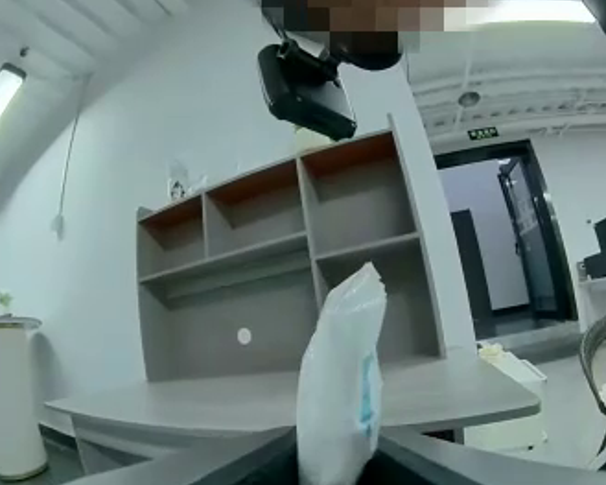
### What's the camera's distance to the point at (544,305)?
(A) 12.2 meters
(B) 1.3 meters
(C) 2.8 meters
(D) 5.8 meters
C

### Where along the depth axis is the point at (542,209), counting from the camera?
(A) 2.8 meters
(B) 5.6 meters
A

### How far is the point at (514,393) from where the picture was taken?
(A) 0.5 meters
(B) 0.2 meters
B

